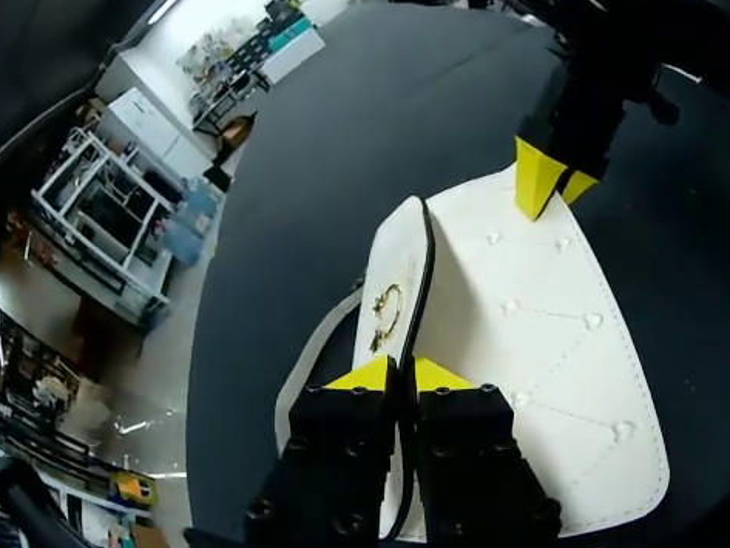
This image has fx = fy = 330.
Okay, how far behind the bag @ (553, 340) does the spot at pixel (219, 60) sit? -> about 3.94 m
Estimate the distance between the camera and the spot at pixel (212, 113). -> about 4.46 m
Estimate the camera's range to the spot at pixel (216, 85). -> about 4.28 m
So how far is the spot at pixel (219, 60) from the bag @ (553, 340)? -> about 5.76 m
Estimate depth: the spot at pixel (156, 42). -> about 3.53 m
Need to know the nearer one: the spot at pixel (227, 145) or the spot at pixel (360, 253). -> the spot at pixel (360, 253)
